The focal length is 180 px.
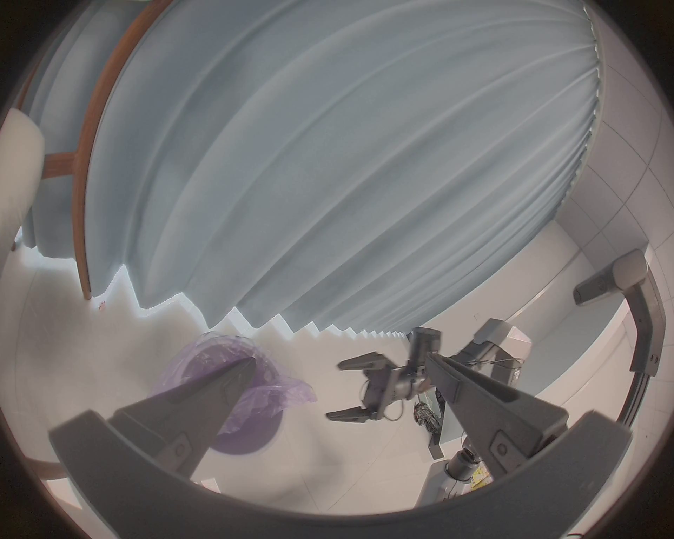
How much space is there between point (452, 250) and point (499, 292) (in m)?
1.739

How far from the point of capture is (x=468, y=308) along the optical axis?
1.901 metres

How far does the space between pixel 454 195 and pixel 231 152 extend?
607 mm

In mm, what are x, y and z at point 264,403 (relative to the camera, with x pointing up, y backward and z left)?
(-296, -332, 162)

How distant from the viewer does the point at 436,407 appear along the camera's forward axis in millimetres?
1358

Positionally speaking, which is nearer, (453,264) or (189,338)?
(189,338)

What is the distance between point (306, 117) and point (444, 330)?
8.025ft

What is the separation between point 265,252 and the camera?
0.358m

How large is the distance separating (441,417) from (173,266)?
2150 millimetres

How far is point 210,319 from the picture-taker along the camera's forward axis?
47.4 cm

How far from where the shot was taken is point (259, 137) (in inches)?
8.74

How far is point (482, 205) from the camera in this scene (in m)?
0.613

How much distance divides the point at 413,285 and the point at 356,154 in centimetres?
82.0

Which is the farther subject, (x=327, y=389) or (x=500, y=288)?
(x=500, y=288)

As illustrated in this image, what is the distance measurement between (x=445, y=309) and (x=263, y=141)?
2.391m

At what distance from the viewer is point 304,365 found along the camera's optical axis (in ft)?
2.543

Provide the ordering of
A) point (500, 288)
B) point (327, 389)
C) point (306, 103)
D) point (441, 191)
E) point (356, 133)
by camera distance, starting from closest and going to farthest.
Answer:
point (306, 103) → point (356, 133) → point (441, 191) → point (327, 389) → point (500, 288)

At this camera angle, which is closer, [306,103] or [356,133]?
[306,103]

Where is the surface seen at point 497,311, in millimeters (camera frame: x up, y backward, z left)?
(-506, -1729, -1946)

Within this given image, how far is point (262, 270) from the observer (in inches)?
15.21

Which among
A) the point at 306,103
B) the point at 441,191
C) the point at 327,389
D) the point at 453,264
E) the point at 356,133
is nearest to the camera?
the point at 306,103

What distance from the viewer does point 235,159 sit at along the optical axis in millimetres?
226

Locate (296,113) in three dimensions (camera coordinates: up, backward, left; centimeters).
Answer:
(24.0, -22.1, 6.2)
